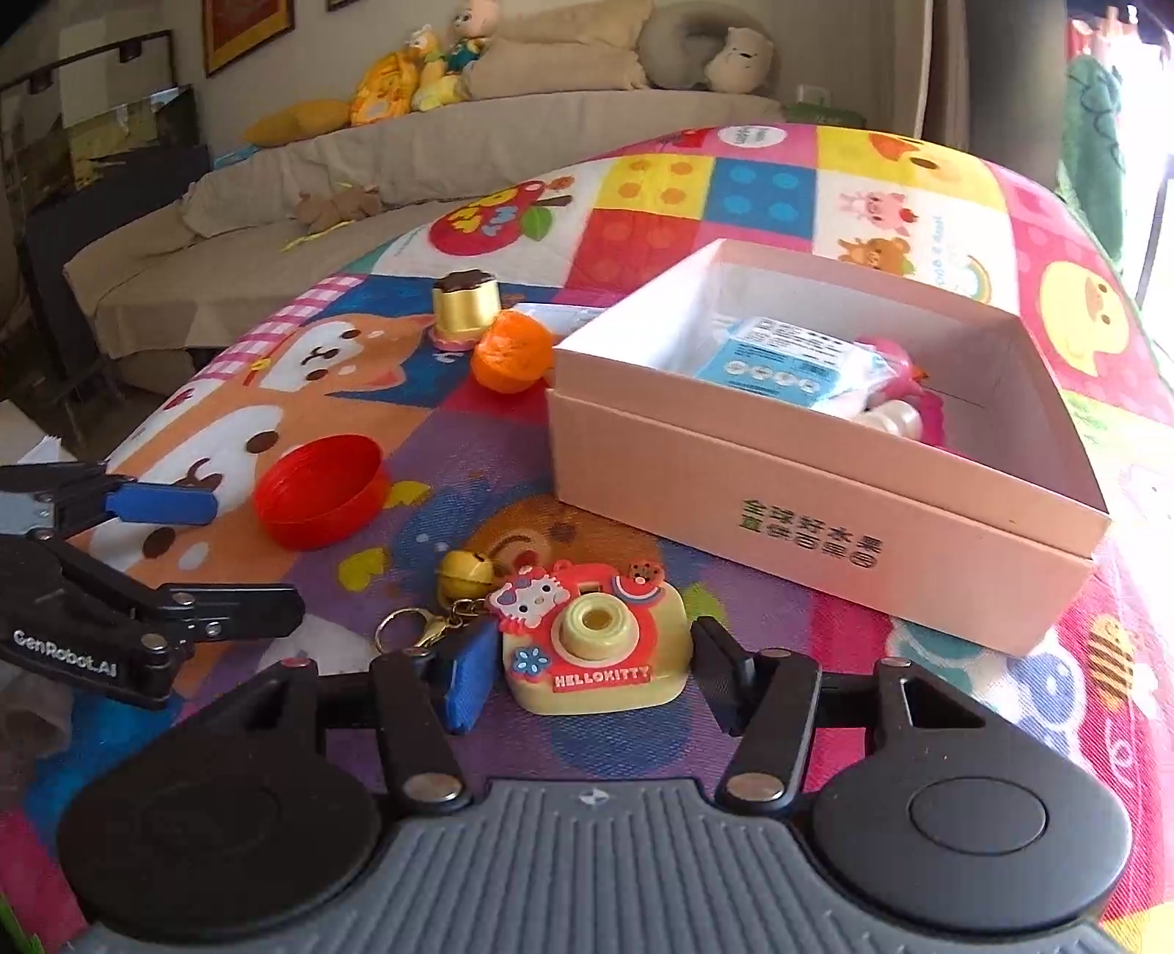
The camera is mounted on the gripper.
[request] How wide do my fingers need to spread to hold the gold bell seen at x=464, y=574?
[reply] 2 cm
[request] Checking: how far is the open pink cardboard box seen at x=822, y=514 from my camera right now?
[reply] 16 cm
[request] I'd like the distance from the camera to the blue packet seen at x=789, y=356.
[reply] 22 cm
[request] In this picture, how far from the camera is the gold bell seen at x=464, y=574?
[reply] 19 cm
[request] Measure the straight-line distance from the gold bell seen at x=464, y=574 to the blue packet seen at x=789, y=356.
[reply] 16 cm
